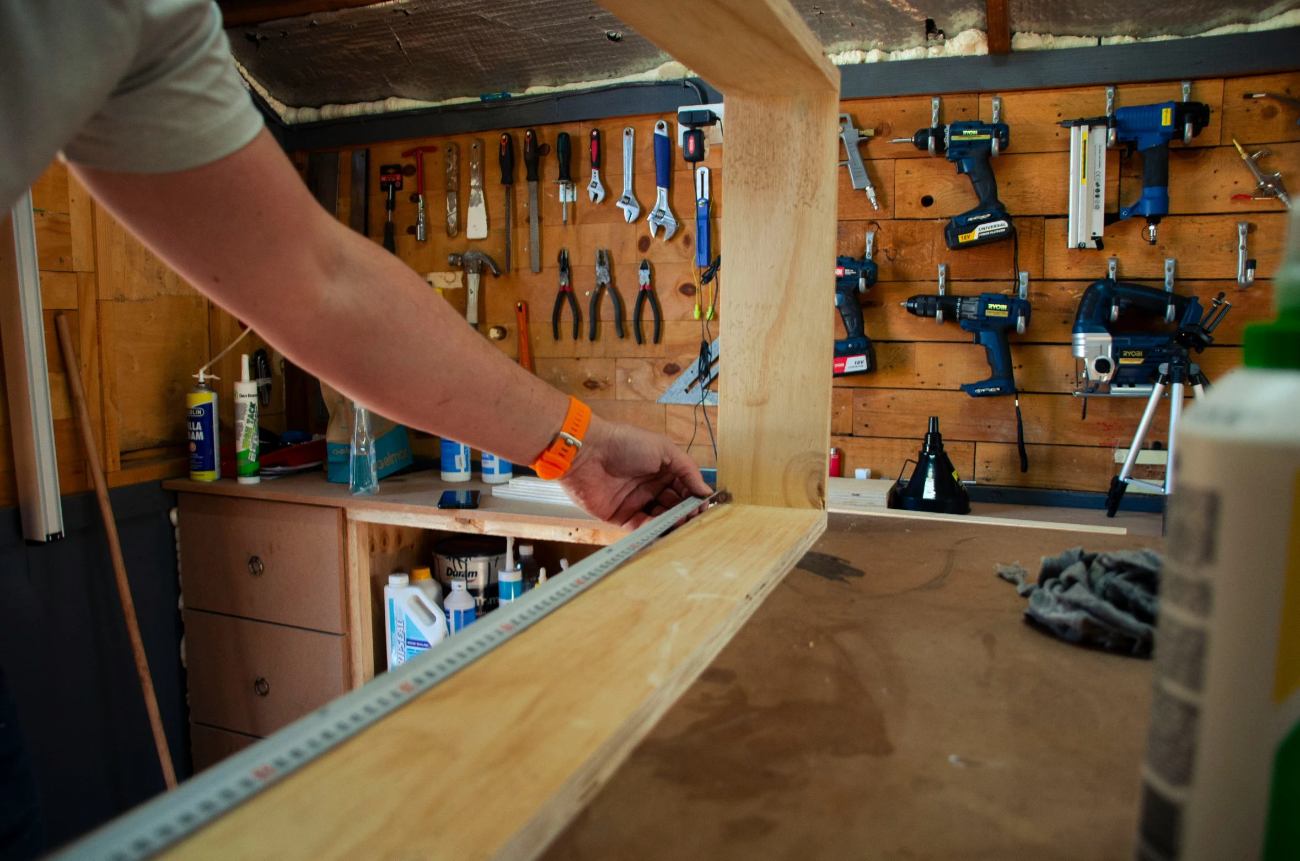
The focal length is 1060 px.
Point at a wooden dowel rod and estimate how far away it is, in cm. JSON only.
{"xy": [113, 547], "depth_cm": 232.5}
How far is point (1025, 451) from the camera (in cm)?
248.6
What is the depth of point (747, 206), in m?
1.564
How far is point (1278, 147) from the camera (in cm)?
228.9
